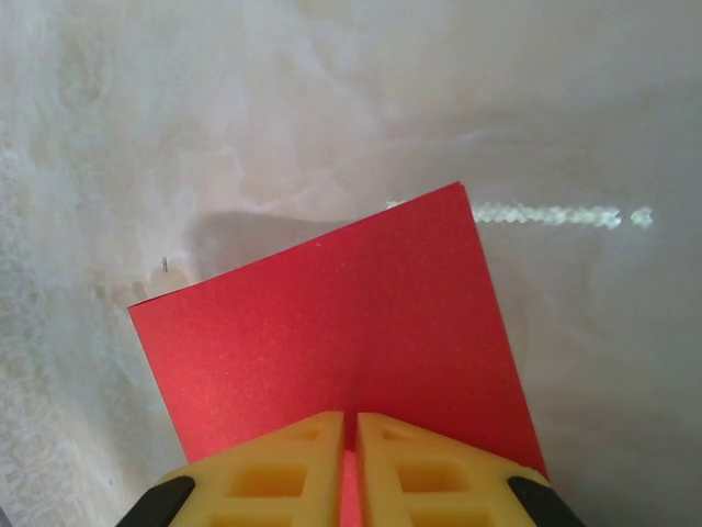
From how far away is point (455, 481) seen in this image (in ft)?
0.228

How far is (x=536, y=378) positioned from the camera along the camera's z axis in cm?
6.7

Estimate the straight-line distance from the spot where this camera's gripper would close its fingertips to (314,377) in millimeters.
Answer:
15

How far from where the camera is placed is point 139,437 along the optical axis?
173mm

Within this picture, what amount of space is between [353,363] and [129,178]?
0.335ft

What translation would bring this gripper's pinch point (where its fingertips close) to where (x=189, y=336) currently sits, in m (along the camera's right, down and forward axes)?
(-0.045, -0.017, 0.024)

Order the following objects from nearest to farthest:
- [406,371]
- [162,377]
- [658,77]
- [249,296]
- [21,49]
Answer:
[658,77], [406,371], [249,296], [162,377], [21,49]

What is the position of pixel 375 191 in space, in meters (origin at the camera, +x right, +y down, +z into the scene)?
(0.004, -0.014, 0.080)

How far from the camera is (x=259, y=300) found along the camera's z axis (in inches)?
3.91

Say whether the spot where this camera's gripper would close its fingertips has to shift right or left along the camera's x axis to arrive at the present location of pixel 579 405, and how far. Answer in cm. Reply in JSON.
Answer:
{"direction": "right", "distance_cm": 3.4}

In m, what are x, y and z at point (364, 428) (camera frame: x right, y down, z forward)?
(0.002, 0.030, 0.080)

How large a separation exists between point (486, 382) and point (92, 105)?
0.507 ft

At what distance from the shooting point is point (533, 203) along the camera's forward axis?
63mm

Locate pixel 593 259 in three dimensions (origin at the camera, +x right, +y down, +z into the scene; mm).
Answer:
(34, -1, 59)

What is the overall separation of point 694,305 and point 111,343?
18.8 cm

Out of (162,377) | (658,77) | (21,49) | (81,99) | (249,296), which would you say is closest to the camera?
(658,77)

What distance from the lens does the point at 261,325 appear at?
10.0 cm

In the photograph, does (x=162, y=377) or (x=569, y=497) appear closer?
(x=569, y=497)

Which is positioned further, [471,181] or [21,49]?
[21,49]

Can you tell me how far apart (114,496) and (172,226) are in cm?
16.0

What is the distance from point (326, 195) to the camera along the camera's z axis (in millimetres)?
88

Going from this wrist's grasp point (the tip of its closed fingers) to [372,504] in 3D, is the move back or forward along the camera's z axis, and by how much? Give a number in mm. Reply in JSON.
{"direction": "back", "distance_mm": 35}

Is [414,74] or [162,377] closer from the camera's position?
[414,74]

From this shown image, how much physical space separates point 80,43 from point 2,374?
11.27 inches

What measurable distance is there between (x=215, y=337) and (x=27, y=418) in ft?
0.899

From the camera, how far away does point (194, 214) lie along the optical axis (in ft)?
0.392

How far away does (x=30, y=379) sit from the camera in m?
0.269
